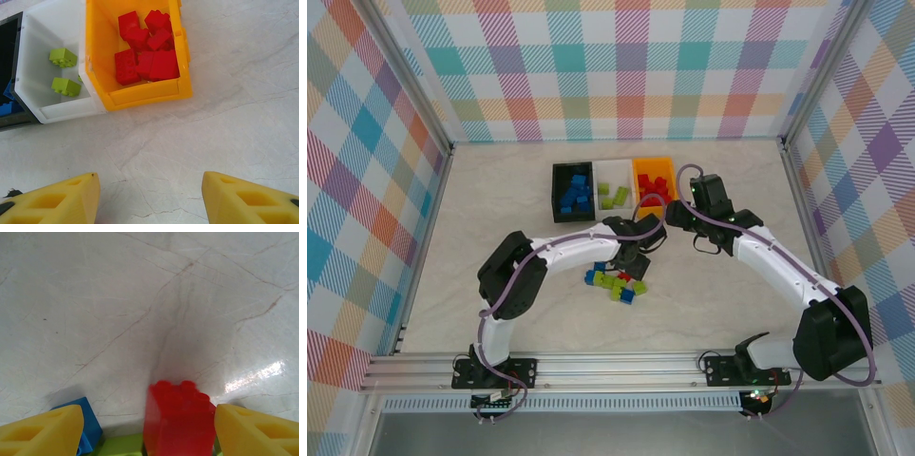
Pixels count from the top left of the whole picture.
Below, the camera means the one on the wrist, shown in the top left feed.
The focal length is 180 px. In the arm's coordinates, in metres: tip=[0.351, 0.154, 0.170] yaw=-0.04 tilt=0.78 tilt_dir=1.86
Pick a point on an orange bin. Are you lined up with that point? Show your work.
Orange bin: at (139, 95)
Spot straight below the gripper: (187, 170)
Offset right in the picture ≈ -0.050 m
Offset up in the picture ≈ 0.093 m
Picture right, in the arm's axes = (cos(yaw), sin(yaw)) = (cos(-0.04), sin(-0.04)) = (0.999, -0.040)
Picture up, in the arm's axes = (-sin(yaw), cos(yaw)) = (0.040, 0.999)
Move = offset right × picture right + offset up × picture up = -0.050 × (0.999, -0.040) + 0.093 × (0.040, 0.999) = (-0.046, 0.095) m
New position = tip + move = (0.351, 0.154) + (-0.046, 0.095) = (0.305, 0.249) m
Distance to move = √((-0.046)² + 0.095²) = 0.106 m
Lined up (within 0.02 m)? 0.106 ≥ 0.02, so no
